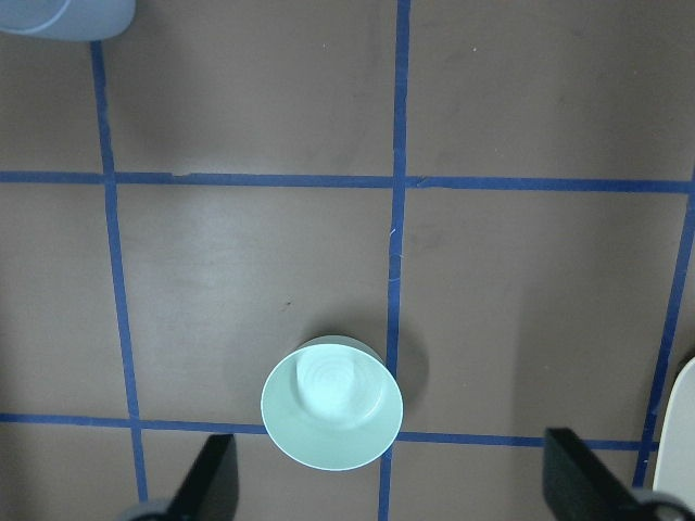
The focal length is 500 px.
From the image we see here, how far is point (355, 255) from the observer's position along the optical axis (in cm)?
43.2

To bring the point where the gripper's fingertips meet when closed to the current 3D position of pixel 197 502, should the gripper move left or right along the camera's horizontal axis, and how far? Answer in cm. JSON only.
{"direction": "left", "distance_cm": 4.5}

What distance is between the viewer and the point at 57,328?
467 millimetres

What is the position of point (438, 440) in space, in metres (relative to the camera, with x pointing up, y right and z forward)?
(-0.173, 0.079, 0.474)

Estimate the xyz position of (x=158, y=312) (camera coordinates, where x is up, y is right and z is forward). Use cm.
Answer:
(-5.0, -17.8, 45.7)

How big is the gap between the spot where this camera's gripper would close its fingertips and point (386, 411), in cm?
29.8

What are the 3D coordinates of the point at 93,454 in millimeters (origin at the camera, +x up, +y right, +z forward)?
(-198, -261, 502)

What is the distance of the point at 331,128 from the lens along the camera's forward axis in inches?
15.95

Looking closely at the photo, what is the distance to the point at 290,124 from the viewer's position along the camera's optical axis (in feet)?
1.333

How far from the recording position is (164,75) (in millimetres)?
402

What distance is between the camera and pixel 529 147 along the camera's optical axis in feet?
1.313

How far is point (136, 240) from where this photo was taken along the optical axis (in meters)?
0.440

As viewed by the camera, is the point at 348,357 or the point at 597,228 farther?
the point at 348,357

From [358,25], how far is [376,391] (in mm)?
310

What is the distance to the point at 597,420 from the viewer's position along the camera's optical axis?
18.09 inches

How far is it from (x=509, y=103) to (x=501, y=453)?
317 millimetres

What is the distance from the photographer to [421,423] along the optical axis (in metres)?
0.471

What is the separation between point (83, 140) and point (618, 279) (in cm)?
46.5

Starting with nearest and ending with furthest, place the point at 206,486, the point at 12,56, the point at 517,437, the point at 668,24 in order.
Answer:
1. the point at 206,486
2. the point at 668,24
3. the point at 12,56
4. the point at 517,437

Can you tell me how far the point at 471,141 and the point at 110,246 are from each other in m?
0.323

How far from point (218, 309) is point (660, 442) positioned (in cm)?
42.1

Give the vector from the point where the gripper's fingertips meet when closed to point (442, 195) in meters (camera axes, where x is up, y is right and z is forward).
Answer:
(0.111, 0.062, 0.255)

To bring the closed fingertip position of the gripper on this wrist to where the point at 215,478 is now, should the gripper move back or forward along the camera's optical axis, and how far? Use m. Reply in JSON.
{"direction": "back", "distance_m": 0.037}

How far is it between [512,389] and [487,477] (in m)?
0.096

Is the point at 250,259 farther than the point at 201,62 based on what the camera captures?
Yes

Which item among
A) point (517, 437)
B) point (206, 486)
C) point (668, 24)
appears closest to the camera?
point (206, 486)

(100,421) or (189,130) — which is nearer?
(189,130)
